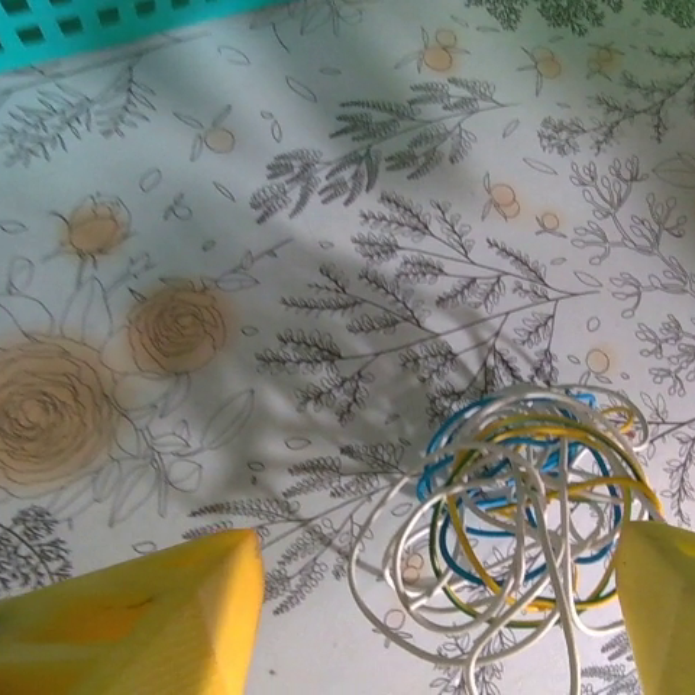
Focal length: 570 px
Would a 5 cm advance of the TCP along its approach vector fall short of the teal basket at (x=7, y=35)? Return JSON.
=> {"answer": true}
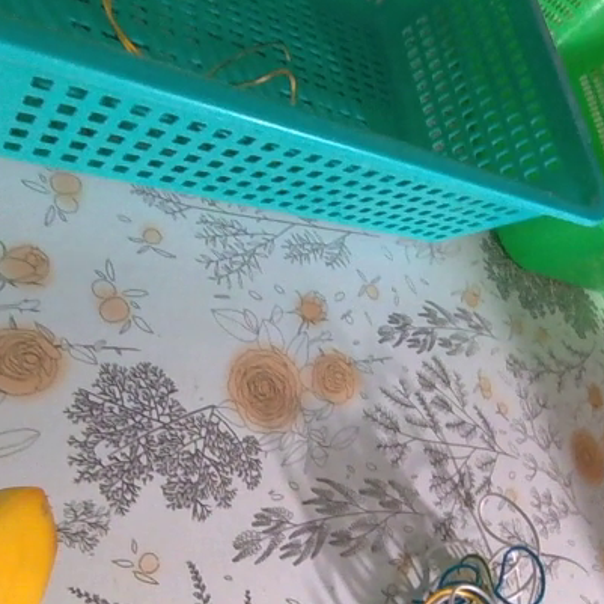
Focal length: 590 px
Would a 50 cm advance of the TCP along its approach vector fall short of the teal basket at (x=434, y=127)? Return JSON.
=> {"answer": false}
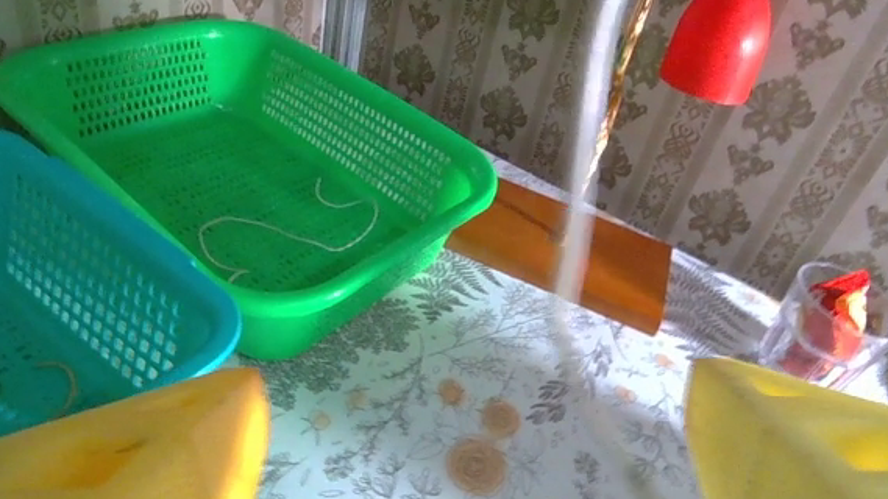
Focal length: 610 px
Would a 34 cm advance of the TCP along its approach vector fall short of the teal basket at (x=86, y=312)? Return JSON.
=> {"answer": false}
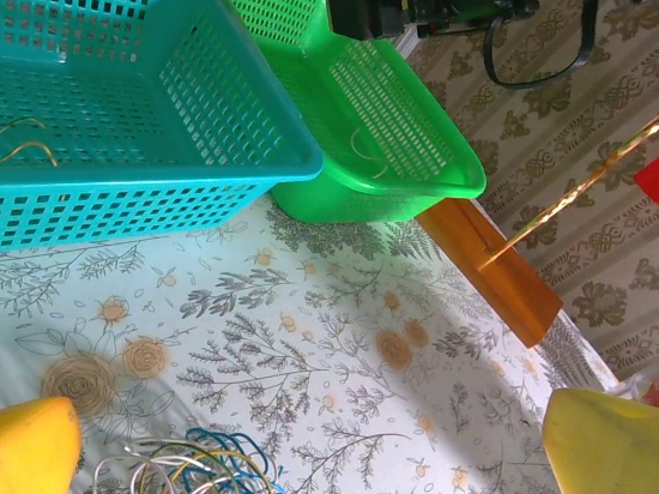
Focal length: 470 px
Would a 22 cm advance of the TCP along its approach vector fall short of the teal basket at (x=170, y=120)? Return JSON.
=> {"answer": true}
